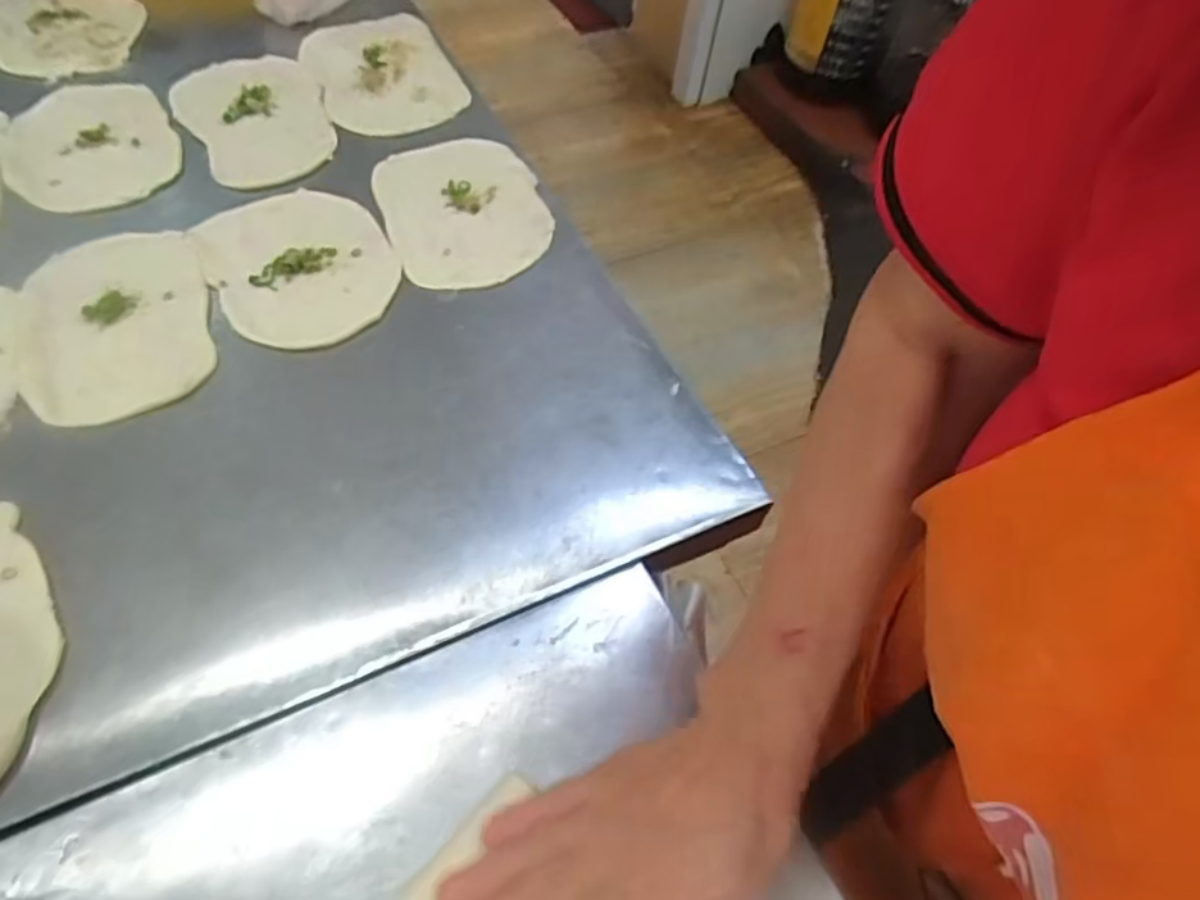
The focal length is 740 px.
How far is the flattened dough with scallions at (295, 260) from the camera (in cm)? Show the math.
Endpoints: (219, 307), (390, 244)
Real span ~ 13.7 cm
Span in the image = sqrt((390 - 219)**2 + (307 - 244)**2) = 182 px
Depth = focal length * real span / span in the image = 740 * 13.7 / 182 = 55.7 cm
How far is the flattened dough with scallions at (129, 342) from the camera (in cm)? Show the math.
Endpoints: (20, 343), (215, 343)
Real span ~ 13.8 cm
Span in the image = 215 - 20 = 195 px
Depth = focal length * real span / span in the image = 740 * 13.8 / 195 = 52.4 cm
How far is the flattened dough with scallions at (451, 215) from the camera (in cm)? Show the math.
Endpoints: (380, 215), (552, 215)
Real span ~ 14.1 cm
Span in the image = 552 - 380 = 172 px
Depth = focal length * real span / span in the image = 740 * 14.1 / 172 = 60.7 cm
